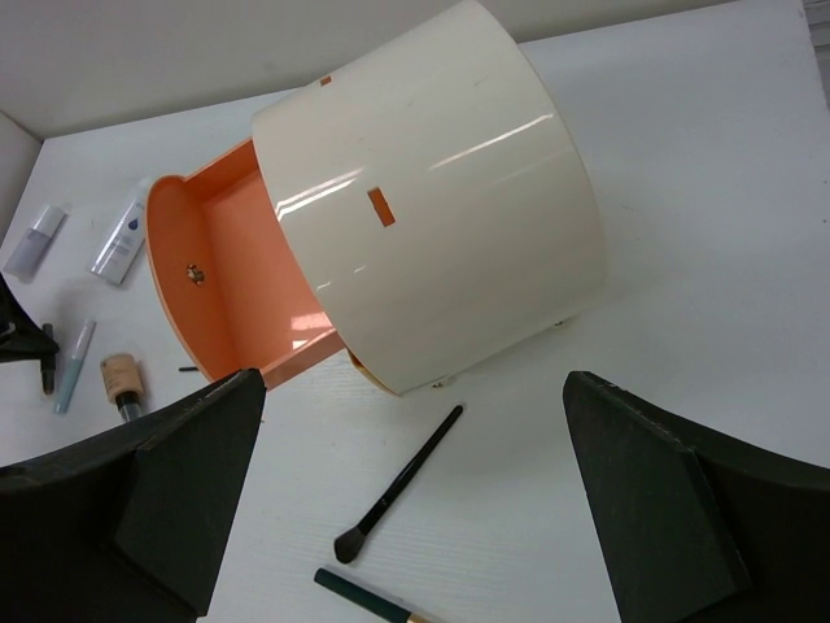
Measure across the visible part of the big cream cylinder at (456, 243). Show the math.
Real size ≈ 21.2 cm
Edges: (359, 60), (511, 344)
Size in pixels = √((511 - 359)² + (344 - 60)²) = 322 px
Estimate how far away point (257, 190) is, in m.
0.405
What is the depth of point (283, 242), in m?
0.375
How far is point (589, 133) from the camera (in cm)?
53.2
